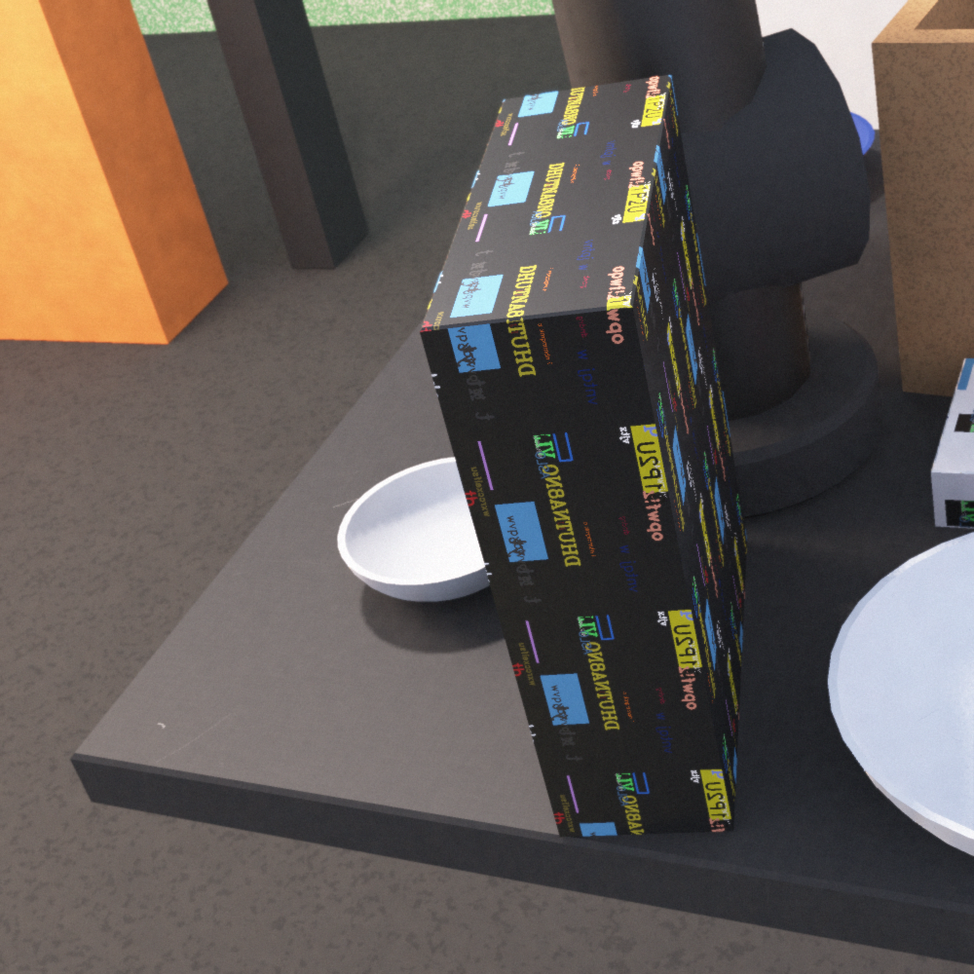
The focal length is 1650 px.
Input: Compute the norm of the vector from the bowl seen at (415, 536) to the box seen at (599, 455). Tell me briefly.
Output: From the bowl seen at (415, 536) to the box seen at (599, 455) it is 0.274 m.
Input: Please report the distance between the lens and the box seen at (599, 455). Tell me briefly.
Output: The estimated depth of the box seen at (599, 455) from the camera is 0.487 m.
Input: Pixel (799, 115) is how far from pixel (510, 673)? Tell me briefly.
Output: Pixel (510, 673) and pixel (799, 115) sit about 0.249 m from each other.
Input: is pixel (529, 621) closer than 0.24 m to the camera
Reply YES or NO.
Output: NO.
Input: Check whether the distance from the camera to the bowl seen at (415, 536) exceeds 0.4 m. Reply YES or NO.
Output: YES.
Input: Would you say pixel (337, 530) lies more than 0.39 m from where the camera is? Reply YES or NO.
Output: YES.
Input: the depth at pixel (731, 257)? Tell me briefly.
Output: Pixel (731, 257) is at a depth of 0.662 m.
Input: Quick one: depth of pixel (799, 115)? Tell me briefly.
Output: The camera sees pixel (799, 115) at a depth of 0.652 m.
